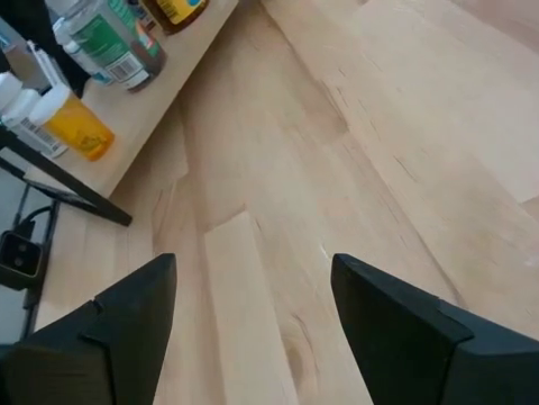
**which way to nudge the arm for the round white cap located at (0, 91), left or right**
Left.

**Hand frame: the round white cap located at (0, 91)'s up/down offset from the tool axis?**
Up by 0.034 m.

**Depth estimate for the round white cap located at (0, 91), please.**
0.364 m.

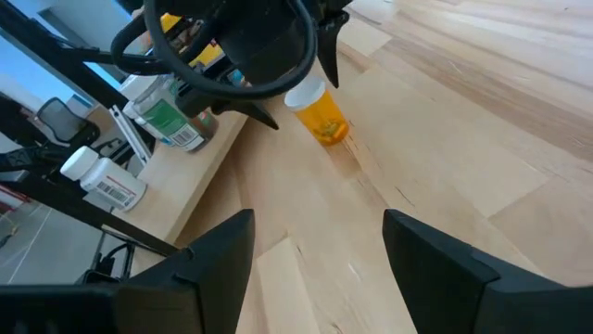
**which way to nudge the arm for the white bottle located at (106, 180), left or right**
Left.

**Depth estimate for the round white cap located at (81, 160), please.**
0.369 m.

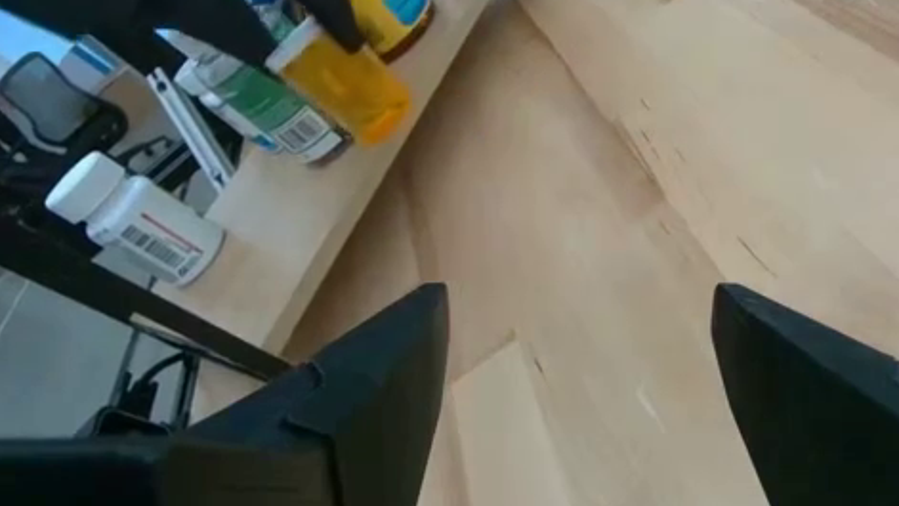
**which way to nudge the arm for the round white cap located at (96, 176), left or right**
Left.

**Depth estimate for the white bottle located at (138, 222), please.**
0.386 m.

